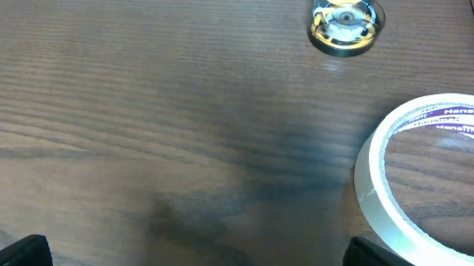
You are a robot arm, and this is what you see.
Input: Would sliding the black-and-yellow correction tape dispenser leftward in the image start closing the horizontal gap to the white tape roll?
Output: no
Input: When shrinking the frame from the left edge only, which survives the crop longest, the black-and-yellow correction tape dispenser or the white tape roll?
Output: the white tape roll
Input: Scanning upward from the bottom edge of the image, which of the black-and-yellow correction tape dispenser or the white tape roll do you hit last?
Output: the black-and-yellow correction tape dispenser
